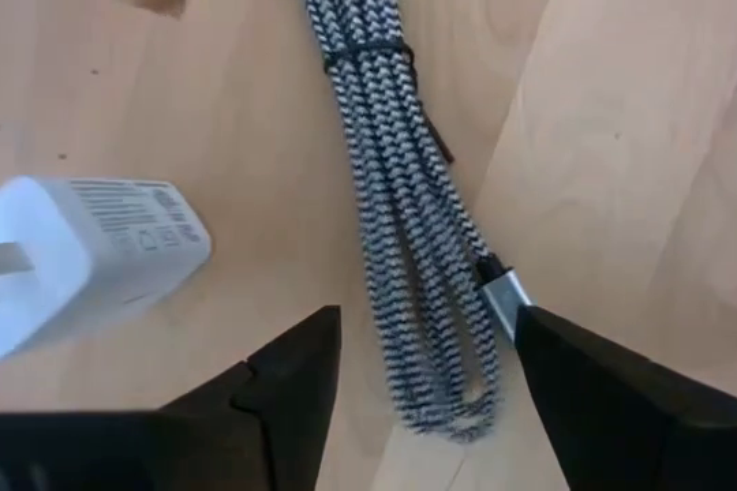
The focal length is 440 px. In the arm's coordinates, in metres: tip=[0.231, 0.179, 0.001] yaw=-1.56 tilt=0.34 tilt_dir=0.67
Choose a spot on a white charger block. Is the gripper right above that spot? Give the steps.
White charger block: at (78, 259)
Where the gripper would land: (432, 318)
Gap right in the picture ~ -0.065 m
Gap up in the picture ~ 0.018 m
Picture right, in the arm's axes = (cos(yaw), sin(yaw)) = (cos(-1.56), sin(-1.56)) = (0.011, -1.000)
Picture up, in the arm's axes = (-sin(yaw), cos(yaw)) = (1.000, 0.011)
Move = gap right * picture right + gap up * picture up = -0.065 * (0.011, -1.000) + 0.018 * (1.000, 0.011) = (0.017, 0.065) m
New position = tip + move = (0.231, 0.179) + (0.017, 0.065) = (0.248, 0.244) m
Length of the move = sqrt(0.017**2 + 0.065**2) = 0.067 m
Lined up (within 0.02 m)? 0.067 >= 0.02, so no
